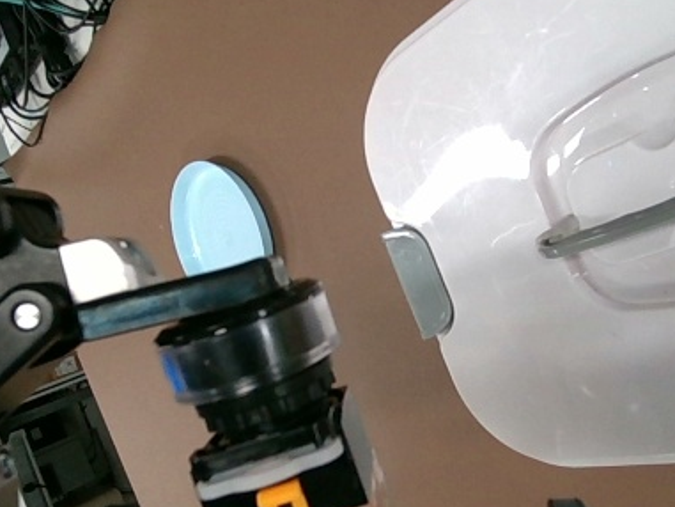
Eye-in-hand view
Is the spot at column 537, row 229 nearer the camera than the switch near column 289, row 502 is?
no
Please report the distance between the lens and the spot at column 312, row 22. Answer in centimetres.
It's 61.1 cm away.
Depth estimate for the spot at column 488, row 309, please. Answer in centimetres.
I'd estimate 34.9 cm.
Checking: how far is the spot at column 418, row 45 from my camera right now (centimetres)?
33.9 cm from the camera.
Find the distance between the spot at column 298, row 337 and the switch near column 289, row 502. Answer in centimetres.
That's roughly 2.8 cm.
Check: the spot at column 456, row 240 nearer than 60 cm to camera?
yes
